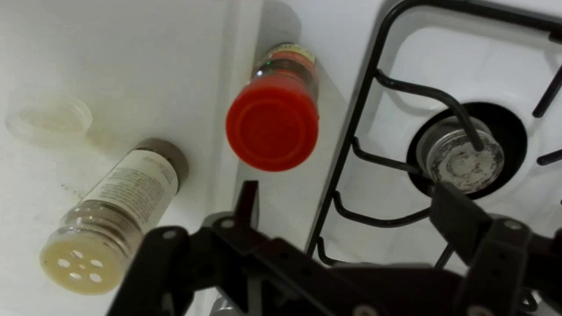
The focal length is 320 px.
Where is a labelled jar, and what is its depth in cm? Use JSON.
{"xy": [131, 193], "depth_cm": 18.4}
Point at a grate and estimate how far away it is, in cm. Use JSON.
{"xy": [384, 222], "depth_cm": 27.9}
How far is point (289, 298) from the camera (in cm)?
8.1
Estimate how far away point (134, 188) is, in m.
0.188
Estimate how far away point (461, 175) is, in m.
0.280
